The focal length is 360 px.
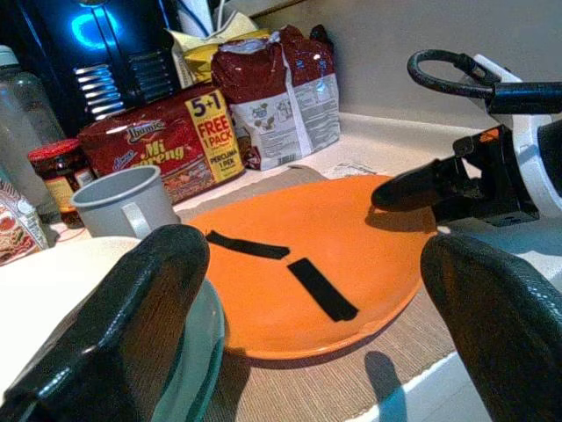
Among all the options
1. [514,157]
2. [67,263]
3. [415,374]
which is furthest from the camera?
[67,263]

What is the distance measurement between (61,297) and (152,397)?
205 millimetres

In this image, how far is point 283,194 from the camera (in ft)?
1.286

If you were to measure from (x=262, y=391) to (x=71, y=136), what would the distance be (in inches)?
20.84

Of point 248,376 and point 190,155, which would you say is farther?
point 190,155

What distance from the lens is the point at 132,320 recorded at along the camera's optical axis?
0.205ft

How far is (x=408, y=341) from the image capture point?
0.203m

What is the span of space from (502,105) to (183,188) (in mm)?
385

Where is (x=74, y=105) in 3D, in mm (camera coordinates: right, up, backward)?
(-326, 162, -553)

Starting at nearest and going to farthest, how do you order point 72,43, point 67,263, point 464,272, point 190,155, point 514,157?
point 464,272 < point 514,157 < point 67,263 < point 190,155 < point 72,43

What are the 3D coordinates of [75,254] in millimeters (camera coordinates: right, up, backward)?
(-145, -30, -247)

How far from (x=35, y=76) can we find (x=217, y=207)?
1.022ft

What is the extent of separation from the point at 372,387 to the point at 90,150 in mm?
399

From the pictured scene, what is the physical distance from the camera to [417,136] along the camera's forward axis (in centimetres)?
44.2

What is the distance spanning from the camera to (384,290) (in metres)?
0.238

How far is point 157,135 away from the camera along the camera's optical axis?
17.31 inches

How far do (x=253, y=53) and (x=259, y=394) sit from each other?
41.2 cm

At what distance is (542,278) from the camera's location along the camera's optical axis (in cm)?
6.9

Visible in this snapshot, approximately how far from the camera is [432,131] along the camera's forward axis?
422 millimetres

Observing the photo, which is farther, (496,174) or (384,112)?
(384,112)

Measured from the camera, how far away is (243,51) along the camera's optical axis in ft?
1.562

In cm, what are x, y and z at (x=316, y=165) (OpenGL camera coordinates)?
(4.3, 6.0, -48.2)

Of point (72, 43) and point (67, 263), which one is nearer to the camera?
point (67, 263)
